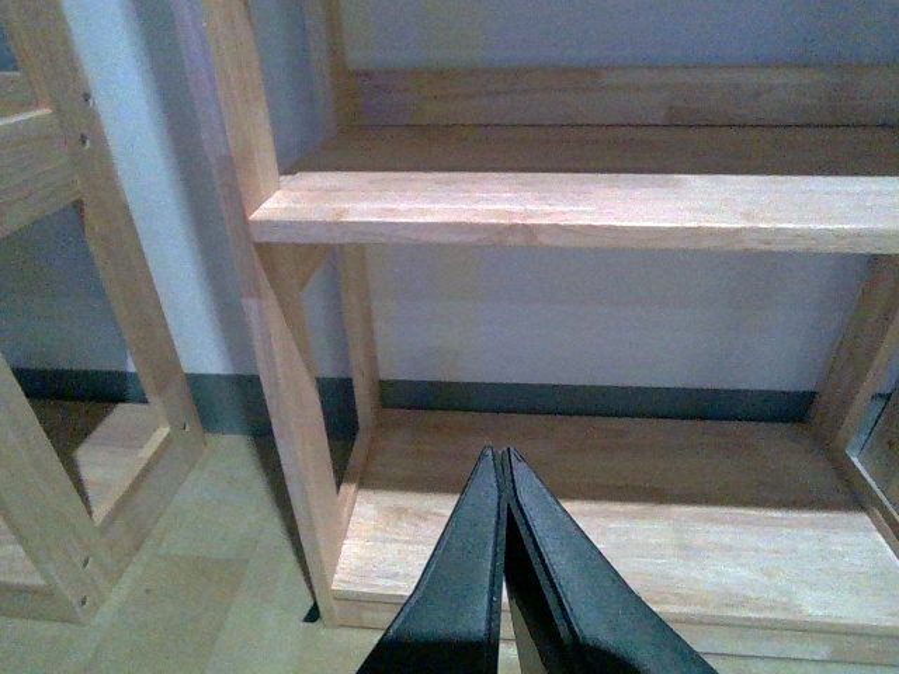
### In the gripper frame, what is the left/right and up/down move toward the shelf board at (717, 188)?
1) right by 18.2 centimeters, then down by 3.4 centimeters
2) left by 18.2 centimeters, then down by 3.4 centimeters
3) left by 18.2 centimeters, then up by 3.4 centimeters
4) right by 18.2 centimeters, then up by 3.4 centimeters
1

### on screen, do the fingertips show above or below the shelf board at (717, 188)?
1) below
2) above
1

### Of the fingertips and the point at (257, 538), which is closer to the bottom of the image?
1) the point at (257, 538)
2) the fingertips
1

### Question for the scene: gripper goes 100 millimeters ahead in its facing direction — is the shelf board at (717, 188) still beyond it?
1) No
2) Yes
2

